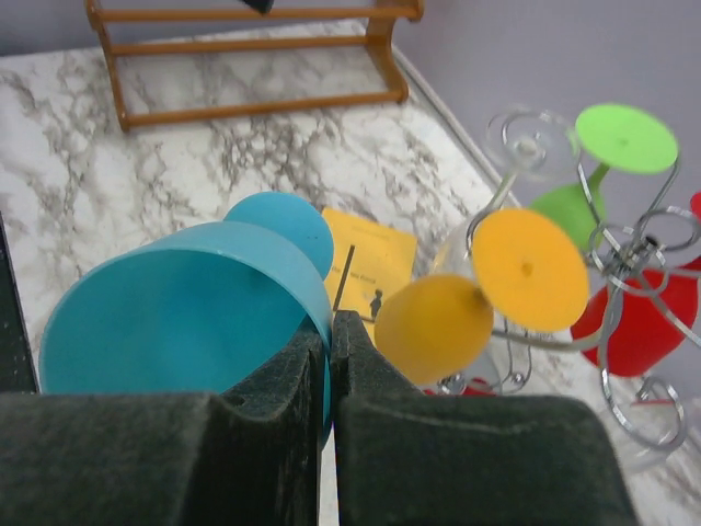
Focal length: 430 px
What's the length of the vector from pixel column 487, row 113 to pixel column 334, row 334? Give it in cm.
That's roughly 75.0 centimetres.
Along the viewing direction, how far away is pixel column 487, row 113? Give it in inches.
Close to 30.2 inches.
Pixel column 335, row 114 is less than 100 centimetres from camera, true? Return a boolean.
true
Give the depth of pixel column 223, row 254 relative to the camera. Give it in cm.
Looks like 12.2 centimetres.
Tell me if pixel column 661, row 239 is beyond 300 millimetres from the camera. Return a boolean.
true
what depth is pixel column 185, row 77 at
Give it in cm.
Pixel column 185, row 77 sits about 73.7 centimetres away.
